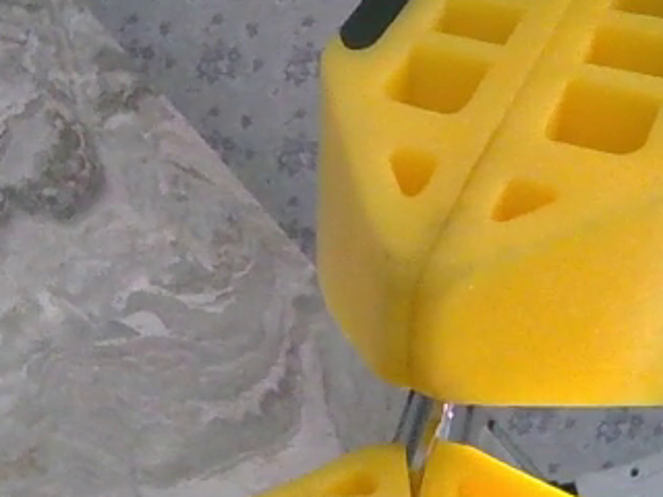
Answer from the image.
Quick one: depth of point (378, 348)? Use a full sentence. From the lens, point (378, 348) is about 3.2 in away.
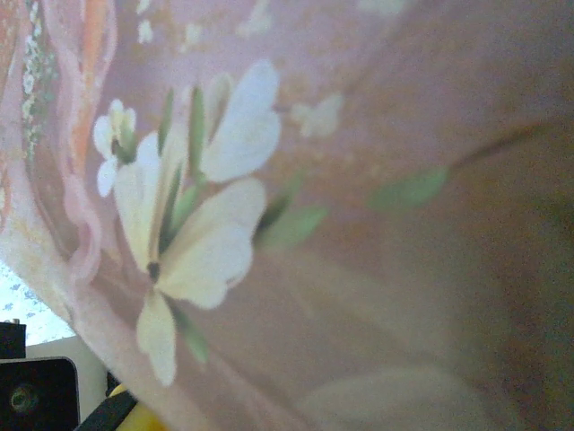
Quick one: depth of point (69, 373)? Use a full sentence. From the lens, point (69, 373) is about 5.0 in away.
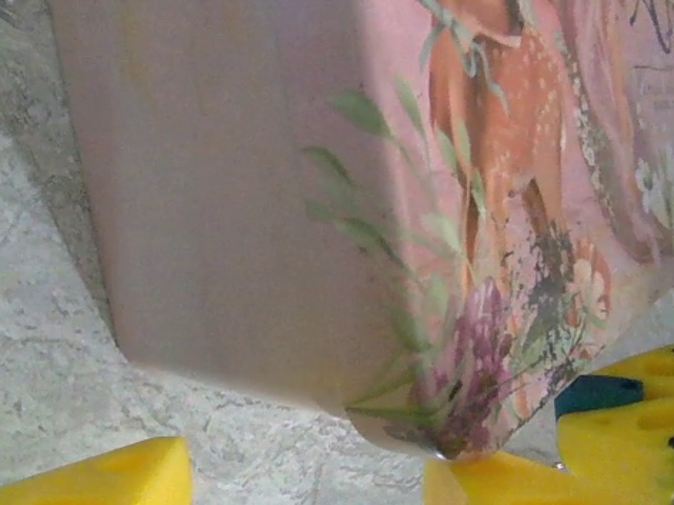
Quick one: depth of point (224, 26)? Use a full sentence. From the lens, point (224, 26) is about 3.2 in away.
